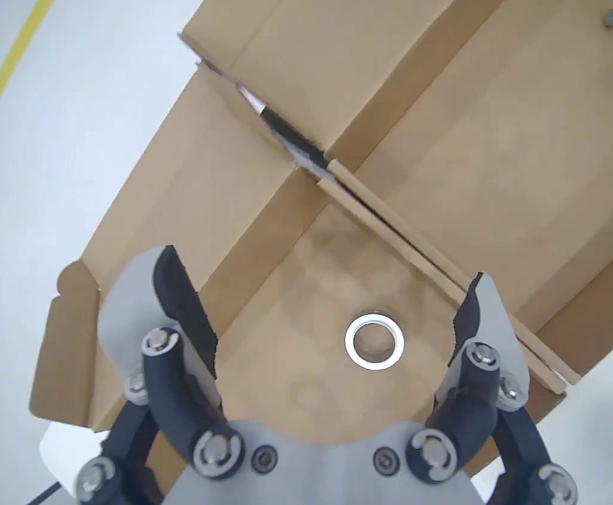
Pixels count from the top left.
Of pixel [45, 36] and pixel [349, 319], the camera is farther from pixel [45, 36].
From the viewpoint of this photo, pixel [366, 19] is 19 centimeters away.
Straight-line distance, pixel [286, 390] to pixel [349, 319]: 10 centimeters.
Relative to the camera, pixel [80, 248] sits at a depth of 122 centimeters.
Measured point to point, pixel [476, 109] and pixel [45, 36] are 178 centimeters apart.
